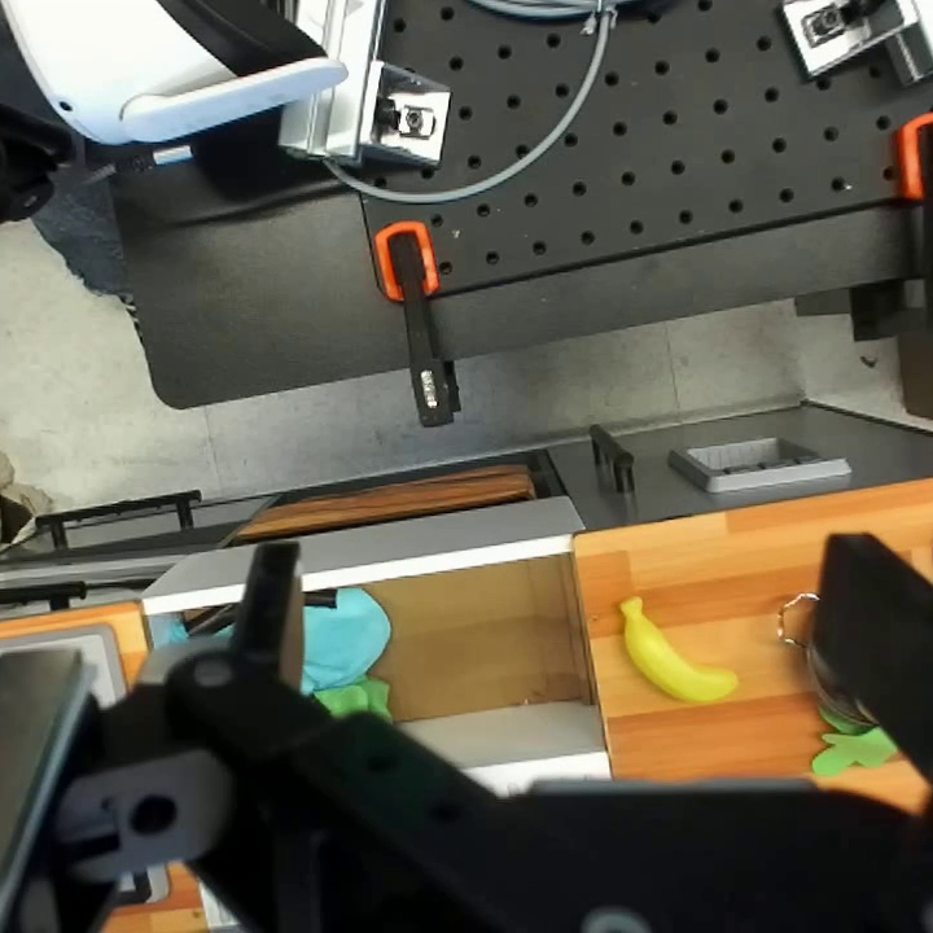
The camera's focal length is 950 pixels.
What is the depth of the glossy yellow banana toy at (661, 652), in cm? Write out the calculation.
True span ~ 8.2 cm
Edges: (624, 623), (720, 699)
Span in pixels = sqrt((720 - 624)**2 + (699 - 623)**2) = 122 px
Distance = focal length * true span / span in pixels = 950 * 8.2 / 122 = 63.9 cm
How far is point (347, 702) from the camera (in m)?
0.783
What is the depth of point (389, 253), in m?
0.534
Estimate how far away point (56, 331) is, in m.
1.351
